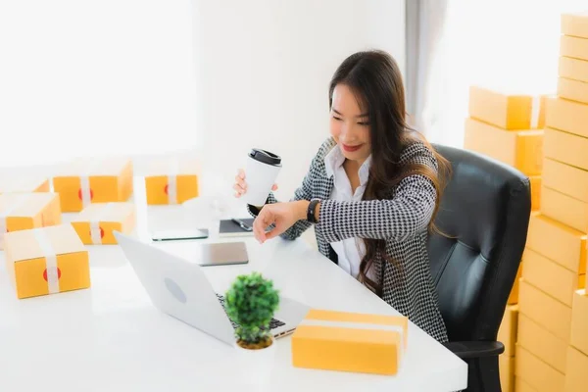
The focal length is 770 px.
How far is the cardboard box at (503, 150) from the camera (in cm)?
243.9
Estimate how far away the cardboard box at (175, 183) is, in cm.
243.0
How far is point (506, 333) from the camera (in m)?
2.541
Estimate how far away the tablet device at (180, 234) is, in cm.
207.0
